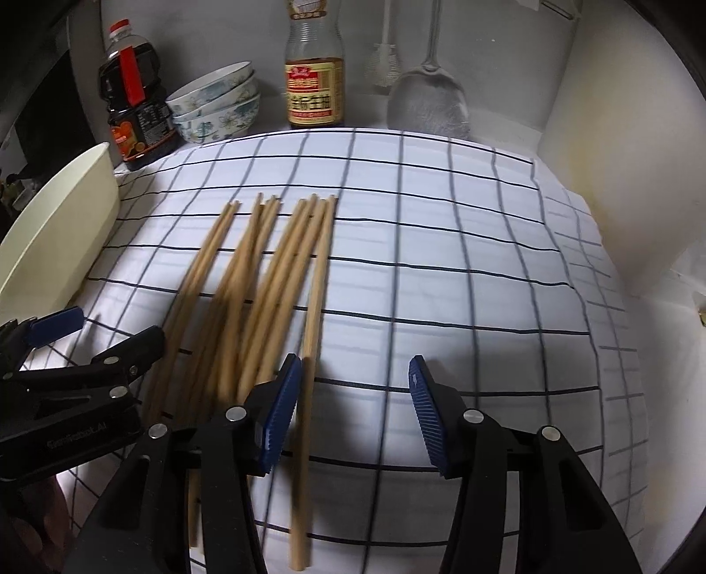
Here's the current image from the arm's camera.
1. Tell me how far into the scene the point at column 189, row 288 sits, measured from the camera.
The camera depth at the point at column 189, row 288 is 15.7 centimeters.
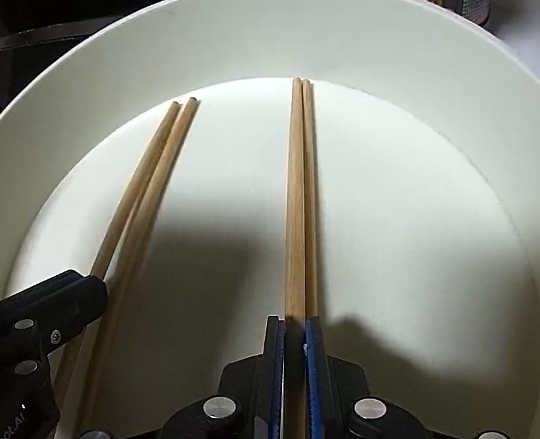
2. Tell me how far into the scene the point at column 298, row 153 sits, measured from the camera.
The camera depth at the point at column 298, row 153 is 17.2 centimeters.
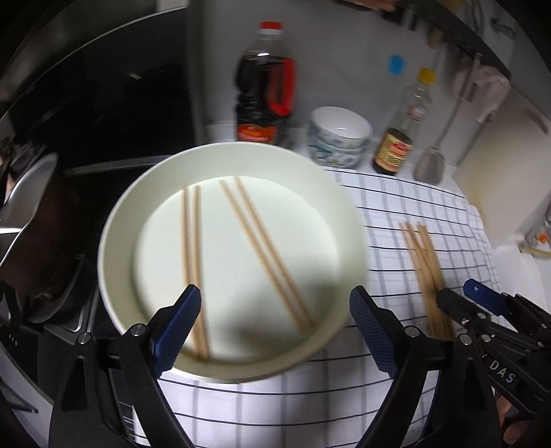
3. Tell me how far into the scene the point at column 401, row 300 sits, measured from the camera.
The camera depth at the point at column 401, row 300 is 25.3 centimeters.
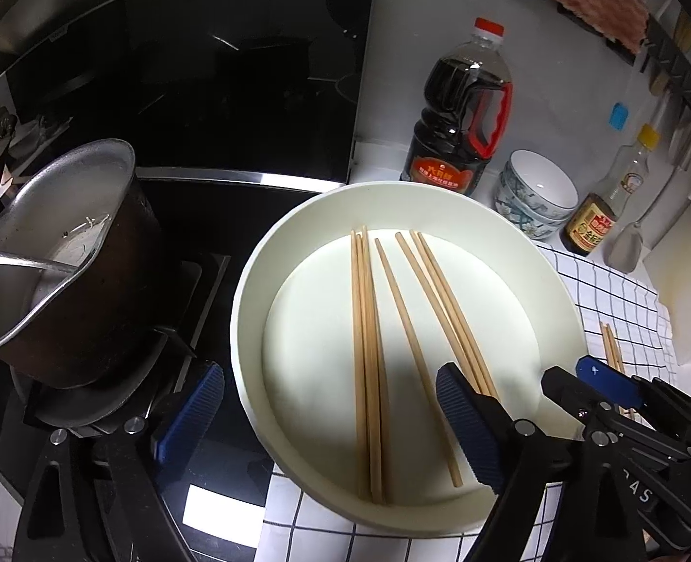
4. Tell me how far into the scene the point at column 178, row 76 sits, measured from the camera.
The camera depth at the point at column 178, row 76 is 25.7 centimeters.
